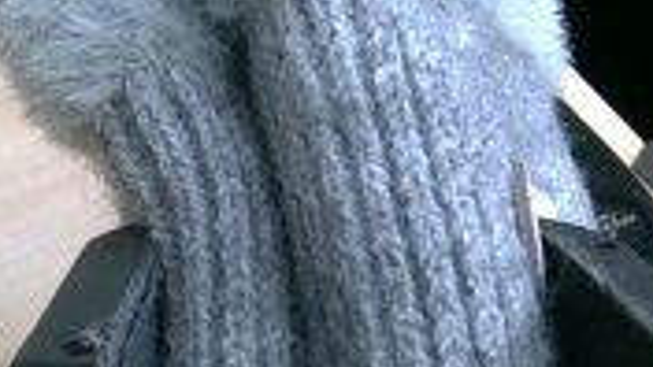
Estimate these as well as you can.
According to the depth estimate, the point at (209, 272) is 3.5 in from the camera.
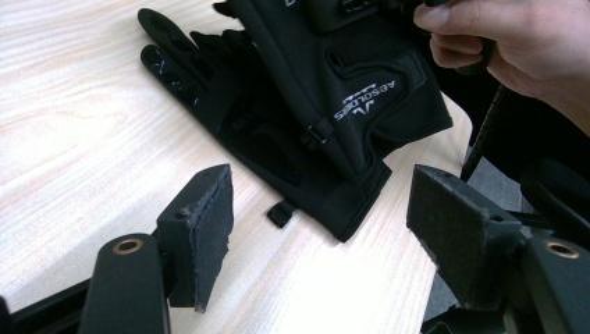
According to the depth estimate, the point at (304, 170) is 8.2 in from the camera.
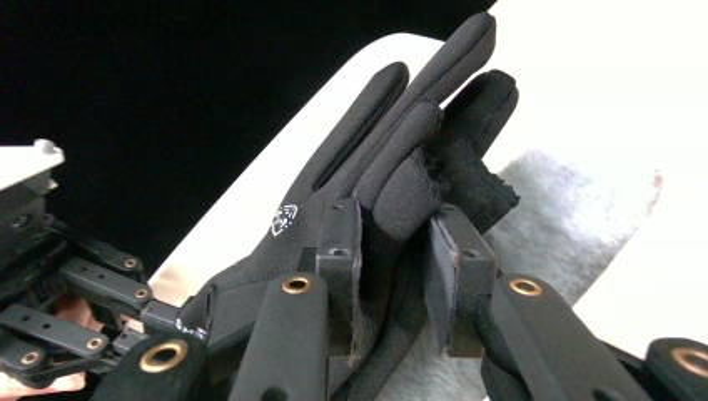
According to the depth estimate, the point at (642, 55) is 8.9 in from the camera.
